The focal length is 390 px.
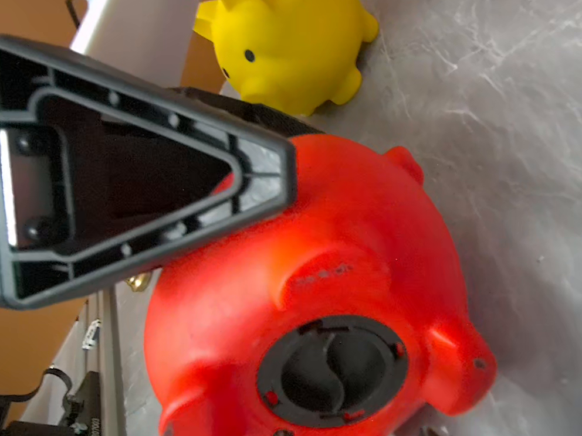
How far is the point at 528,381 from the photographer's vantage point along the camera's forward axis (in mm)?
122

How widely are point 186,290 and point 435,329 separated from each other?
0.069 meters

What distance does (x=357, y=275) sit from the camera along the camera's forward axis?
97mm

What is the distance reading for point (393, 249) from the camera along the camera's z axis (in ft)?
0.341

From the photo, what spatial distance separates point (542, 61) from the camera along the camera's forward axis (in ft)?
0.555

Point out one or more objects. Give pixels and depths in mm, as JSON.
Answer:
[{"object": "yellow piggy bank", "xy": [291, 23], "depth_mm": 250}, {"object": "round black plug", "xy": [331, 372], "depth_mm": 111}]

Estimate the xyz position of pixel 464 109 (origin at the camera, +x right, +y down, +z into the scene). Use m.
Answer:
(0.092, -0.053, 0.196)

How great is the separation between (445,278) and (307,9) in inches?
7.90

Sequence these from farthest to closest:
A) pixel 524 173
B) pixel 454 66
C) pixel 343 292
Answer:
pixel 454 66, pixel 524 173, pixel 343 292

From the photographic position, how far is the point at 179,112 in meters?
0.105

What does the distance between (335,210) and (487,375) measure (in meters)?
0.062

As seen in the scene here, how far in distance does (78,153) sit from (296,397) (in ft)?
0.284

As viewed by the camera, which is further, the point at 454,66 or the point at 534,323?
the point at 454,66

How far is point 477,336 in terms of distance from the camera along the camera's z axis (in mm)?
103

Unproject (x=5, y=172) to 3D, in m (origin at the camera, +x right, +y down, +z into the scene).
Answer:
(-0.069, -0.010, 0.111)

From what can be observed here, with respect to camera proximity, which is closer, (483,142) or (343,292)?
(343,292)

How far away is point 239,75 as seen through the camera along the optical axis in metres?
0.277

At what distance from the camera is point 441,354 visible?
0.104 m
